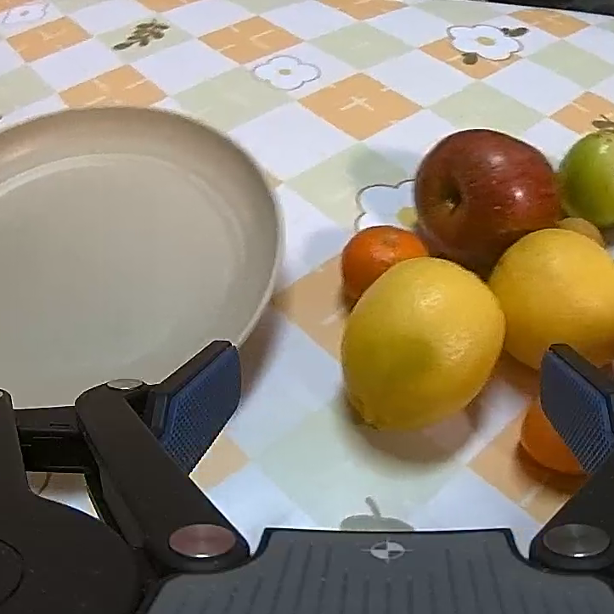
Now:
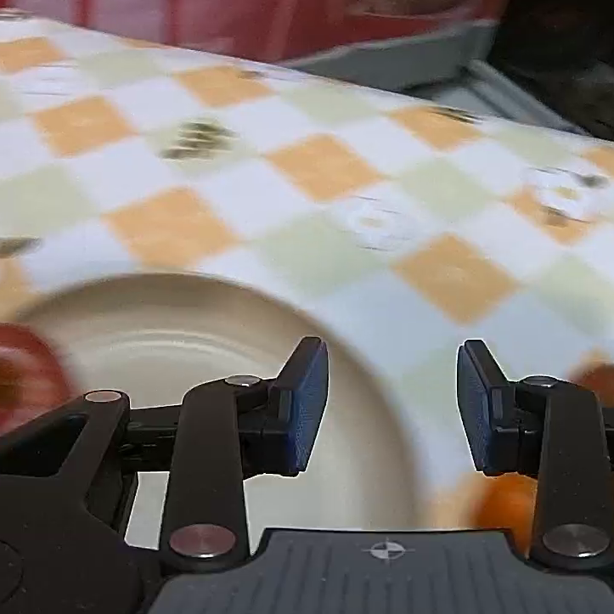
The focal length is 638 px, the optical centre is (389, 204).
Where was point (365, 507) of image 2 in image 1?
[239, 268]
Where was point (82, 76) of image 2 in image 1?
[52, 7]
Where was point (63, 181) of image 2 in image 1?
[28, 76]
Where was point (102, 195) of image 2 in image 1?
[58, 80]
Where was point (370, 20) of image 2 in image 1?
out of view
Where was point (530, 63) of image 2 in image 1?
out of view
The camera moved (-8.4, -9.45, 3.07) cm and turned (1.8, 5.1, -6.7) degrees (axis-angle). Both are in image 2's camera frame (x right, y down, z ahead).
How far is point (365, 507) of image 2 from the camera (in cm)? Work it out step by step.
In image 1: (239, 268)
Lens distortion: too large to triangulate
Depth by eye ≈ 23.6 cm
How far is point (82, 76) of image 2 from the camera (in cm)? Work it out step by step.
In image 1: (52, 7)
Lens distortion: too large to triangulate
Depth by eye ≈ 41.3 cm
